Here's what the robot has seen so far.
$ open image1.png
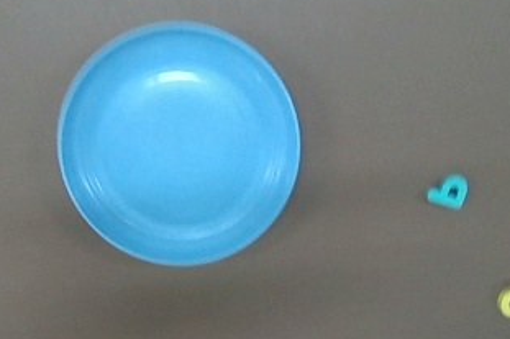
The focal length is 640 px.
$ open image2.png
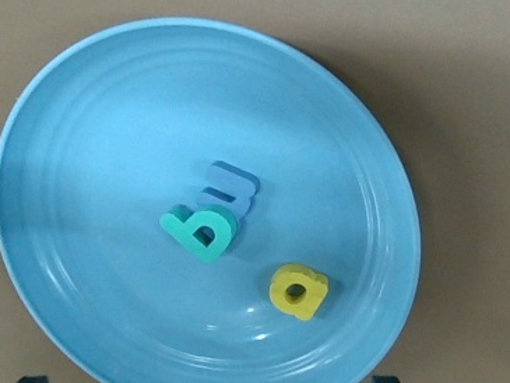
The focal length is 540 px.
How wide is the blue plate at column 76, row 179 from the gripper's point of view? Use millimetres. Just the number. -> 194
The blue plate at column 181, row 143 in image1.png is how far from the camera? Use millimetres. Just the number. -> 537
